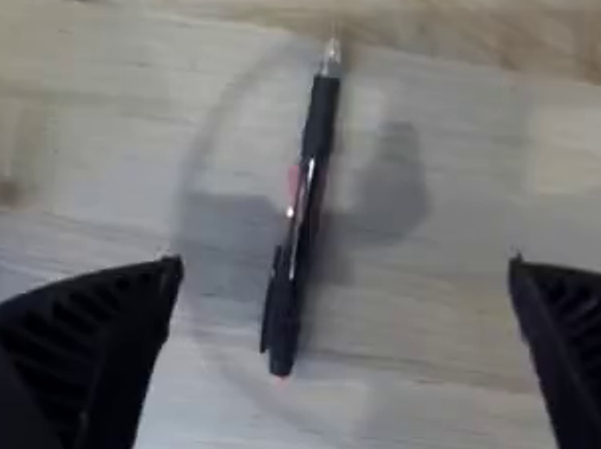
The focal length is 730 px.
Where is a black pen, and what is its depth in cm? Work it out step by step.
Position in the image: (292, 264)
Endpoints: (272, 375), (331, 39)
Apparent span = √((331 - 272)² + (375 - 39)²) = 341 px
True span ≈ 14.2 cm
Depth = focal length × true span / apparent span = 730 × 14.2 / 341 = 30.4 cm
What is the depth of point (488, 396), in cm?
31.9
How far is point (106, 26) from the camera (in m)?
0.30
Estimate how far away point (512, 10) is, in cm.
29.7
